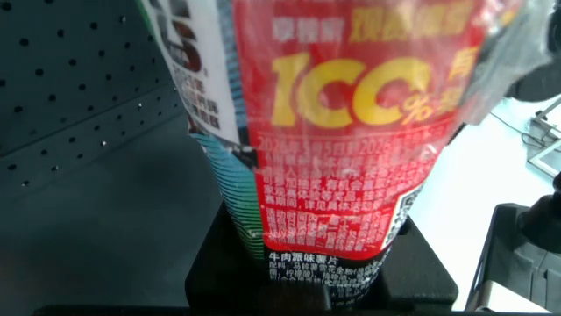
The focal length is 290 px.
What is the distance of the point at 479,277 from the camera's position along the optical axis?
1.592ft

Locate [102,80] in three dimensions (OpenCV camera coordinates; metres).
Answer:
(-0.170, -0.078, 0.268)

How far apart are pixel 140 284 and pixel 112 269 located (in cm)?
3.0

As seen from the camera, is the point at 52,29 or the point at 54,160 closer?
the point at 52,29

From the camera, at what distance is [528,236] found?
52.4cm

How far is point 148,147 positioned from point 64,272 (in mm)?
153

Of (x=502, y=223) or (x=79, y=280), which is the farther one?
(x=502, y=223)

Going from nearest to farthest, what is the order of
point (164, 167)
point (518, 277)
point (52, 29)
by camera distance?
1. point (52, 29)
2. point (164, 167)
3. point (518, 277)

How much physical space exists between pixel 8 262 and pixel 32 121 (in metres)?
0.122

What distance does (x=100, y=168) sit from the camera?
1.022 feet

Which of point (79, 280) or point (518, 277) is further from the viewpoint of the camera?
point (518, 277)

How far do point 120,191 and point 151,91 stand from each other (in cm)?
11.6

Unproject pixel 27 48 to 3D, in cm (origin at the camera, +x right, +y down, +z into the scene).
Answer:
(-18.7, -8.3, 20.6)

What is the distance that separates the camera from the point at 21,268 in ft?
0.787

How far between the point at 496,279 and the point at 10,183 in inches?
26.18

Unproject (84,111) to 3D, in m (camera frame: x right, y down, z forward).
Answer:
(-0.190, -0.048, 0.271)

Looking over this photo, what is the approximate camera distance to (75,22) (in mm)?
220

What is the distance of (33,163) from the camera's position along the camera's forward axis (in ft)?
0.850

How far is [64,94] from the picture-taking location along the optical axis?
0.807ft

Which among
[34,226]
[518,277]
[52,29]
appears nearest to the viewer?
[52,29]

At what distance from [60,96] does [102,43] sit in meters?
0.059

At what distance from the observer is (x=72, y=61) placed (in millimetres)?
239

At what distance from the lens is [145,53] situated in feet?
0.943
